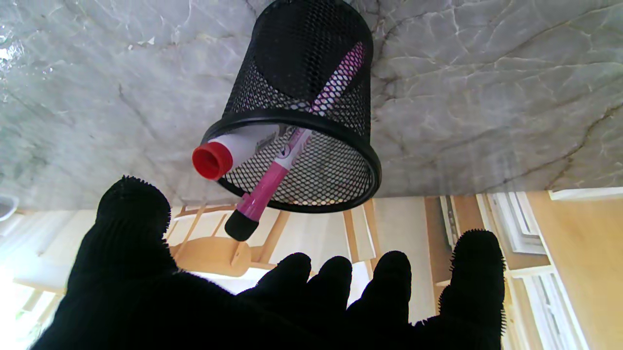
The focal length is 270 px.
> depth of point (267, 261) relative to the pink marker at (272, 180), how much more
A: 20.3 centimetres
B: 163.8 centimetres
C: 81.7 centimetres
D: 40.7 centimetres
A
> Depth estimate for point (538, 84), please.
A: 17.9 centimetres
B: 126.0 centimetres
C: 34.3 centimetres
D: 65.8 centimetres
A
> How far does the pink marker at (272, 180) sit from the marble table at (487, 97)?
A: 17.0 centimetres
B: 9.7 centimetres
A
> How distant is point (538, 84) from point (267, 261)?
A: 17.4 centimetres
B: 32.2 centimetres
B
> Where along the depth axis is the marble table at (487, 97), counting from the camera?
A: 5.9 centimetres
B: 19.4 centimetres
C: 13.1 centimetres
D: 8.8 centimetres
B
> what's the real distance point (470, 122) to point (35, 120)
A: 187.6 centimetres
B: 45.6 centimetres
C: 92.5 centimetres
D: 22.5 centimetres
B
